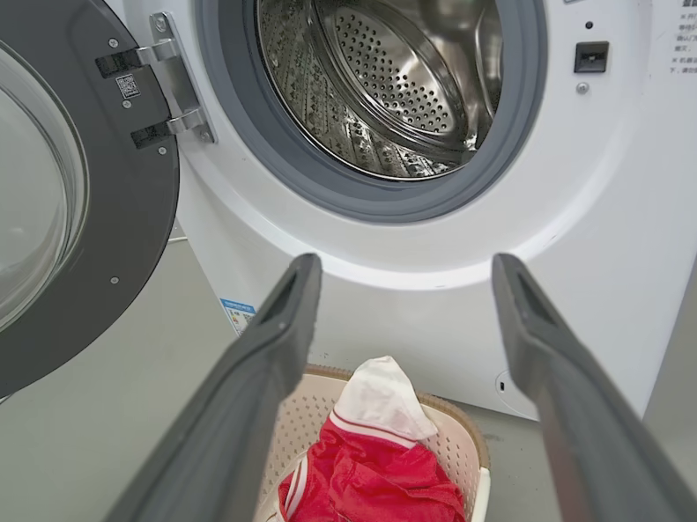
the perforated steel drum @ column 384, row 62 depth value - 75.1 centimetres
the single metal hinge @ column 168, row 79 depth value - 47.7 centimetres
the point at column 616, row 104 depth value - 30.2 centimetres
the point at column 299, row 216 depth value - 54.3 centimetres
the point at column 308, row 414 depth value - 56.9 centimetres
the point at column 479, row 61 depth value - 69.1 centimetres
